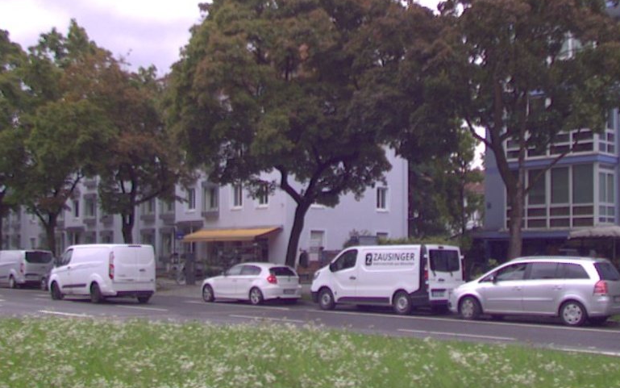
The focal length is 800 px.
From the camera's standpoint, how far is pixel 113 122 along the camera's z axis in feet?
120

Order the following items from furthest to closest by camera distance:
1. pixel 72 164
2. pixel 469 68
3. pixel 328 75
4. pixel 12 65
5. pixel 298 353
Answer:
pixel 12 65 → pixel 72 164 → pixel 328 75 → pixel 469 68 → pixel 298 353

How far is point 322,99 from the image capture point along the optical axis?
27144 mm

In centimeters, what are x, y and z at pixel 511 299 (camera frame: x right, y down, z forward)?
(490, 249, 1919)

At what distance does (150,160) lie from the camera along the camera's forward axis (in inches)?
1521

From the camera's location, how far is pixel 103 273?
86.8ft

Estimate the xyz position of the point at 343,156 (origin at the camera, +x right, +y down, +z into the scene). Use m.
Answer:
(1.35, -1.41, 31.27)

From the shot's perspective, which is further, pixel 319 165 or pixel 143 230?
pixel 143 230

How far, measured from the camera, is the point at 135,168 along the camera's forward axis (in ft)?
130

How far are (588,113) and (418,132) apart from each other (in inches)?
303

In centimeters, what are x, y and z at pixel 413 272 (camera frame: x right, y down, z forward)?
(283, 208, 2171)

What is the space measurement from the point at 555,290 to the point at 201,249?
112 feet

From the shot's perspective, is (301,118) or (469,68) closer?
(469,68)

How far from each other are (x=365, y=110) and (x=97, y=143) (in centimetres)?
1644

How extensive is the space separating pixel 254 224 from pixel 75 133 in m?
14.1

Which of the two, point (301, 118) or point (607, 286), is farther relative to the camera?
point (301, 118)

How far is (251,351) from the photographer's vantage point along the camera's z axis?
33.3 feet

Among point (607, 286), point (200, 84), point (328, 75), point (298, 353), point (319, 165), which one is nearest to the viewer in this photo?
point (298, 353)

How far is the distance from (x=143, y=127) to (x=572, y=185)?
1898 centimetres

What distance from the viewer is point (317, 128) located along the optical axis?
2673 cm

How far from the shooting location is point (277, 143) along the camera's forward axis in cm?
2583

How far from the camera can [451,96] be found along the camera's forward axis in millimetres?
23647

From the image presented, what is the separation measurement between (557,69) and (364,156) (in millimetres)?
9930
